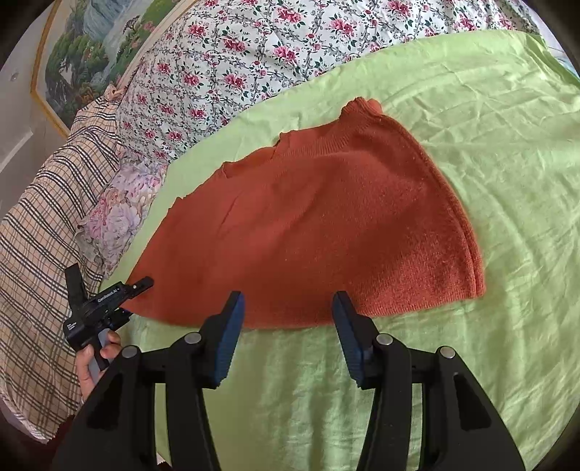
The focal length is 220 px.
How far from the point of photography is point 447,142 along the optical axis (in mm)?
167

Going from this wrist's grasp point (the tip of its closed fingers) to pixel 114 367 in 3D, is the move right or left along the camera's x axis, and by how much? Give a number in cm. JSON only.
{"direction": "left", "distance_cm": 6.4}

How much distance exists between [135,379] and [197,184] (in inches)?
21.84

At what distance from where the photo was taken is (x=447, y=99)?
0.192 metres

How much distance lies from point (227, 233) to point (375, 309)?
0.195m

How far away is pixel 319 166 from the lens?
23.4 centimetres

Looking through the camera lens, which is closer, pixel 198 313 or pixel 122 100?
pixel 198 313

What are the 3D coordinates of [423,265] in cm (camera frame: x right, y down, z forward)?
(8.2, 1.5, 11.7)

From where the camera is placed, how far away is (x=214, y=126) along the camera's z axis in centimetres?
56.7

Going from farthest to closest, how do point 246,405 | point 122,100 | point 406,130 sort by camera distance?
point 122,100
point 406,130
point 246,405

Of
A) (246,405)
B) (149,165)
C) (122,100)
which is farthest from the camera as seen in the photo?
(149,165)

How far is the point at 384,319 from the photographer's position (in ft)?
0.409

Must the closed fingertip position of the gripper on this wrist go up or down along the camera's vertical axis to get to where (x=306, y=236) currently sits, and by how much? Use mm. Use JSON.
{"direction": "up", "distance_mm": 40}

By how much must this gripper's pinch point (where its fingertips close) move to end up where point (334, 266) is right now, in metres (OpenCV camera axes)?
(0.032, -0.018, 0.032)

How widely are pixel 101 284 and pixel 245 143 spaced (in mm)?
697

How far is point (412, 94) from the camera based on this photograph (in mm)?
234

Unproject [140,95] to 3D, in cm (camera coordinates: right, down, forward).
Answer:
(-45.5, -44.5, 47.0)

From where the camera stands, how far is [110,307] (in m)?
0.214

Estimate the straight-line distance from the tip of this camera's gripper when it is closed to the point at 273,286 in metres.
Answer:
0.057

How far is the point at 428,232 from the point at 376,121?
16.4cm

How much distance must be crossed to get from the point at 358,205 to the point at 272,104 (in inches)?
15.73

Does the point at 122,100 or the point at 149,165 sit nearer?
the point at 122,100

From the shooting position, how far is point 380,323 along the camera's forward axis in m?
0.124

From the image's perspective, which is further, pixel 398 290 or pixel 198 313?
pixel 198 313

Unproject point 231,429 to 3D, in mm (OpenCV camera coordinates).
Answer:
(-47, 156, 132)

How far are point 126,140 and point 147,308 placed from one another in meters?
0.699

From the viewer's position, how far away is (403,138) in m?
0.180
